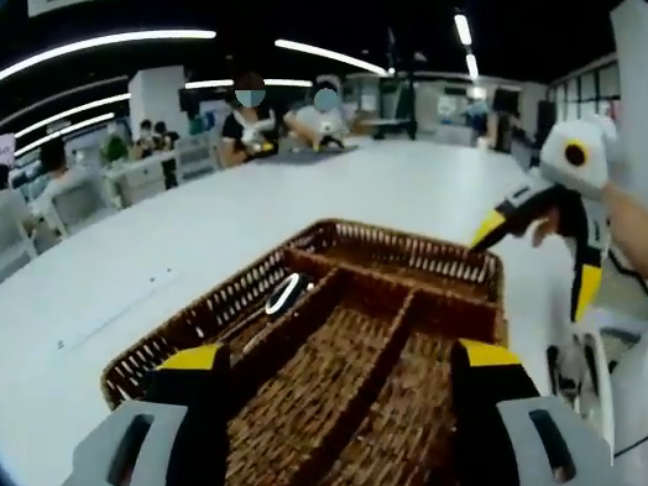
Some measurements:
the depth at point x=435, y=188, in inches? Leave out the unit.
24.8

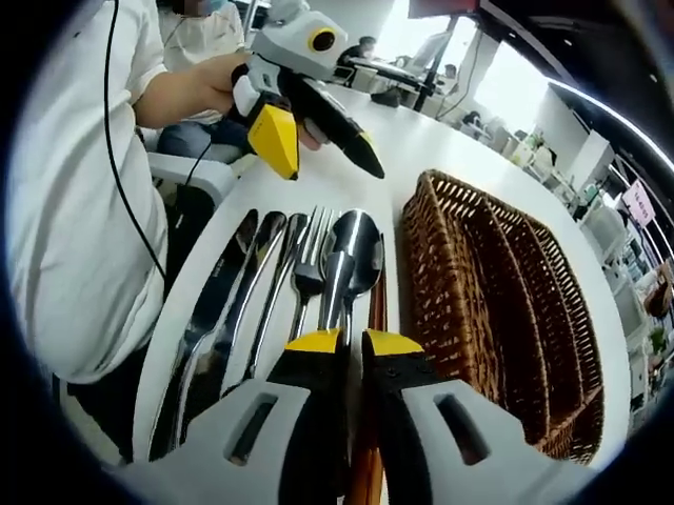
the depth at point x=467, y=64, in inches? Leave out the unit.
114.5

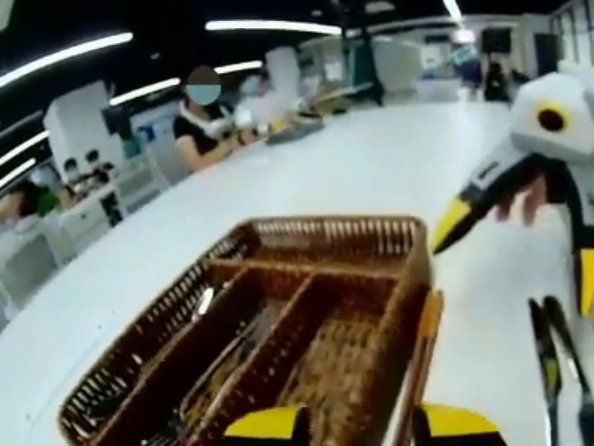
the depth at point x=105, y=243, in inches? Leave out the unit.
31.8

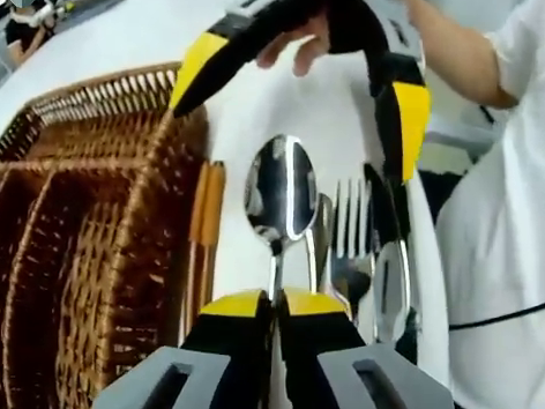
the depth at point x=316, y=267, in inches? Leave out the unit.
5.2

